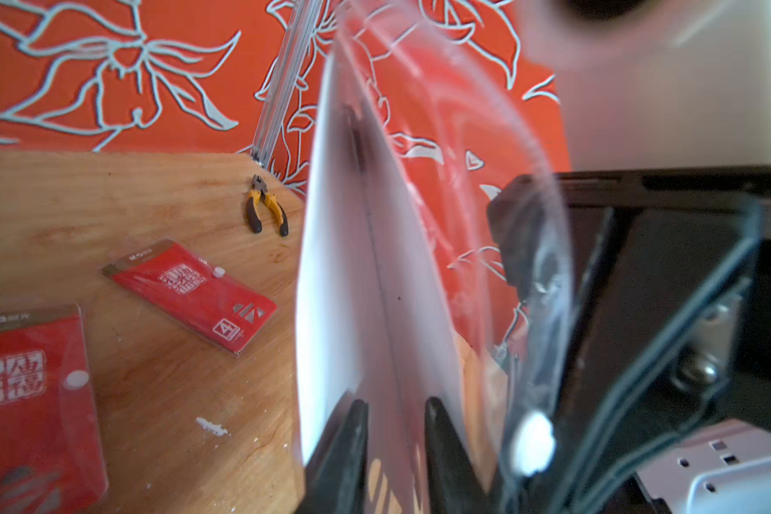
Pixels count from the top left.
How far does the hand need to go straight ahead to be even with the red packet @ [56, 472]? Approx. 42 mm.
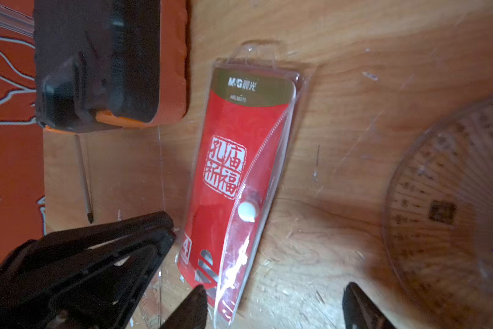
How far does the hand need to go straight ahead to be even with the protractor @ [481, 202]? Approx. 6 mm.
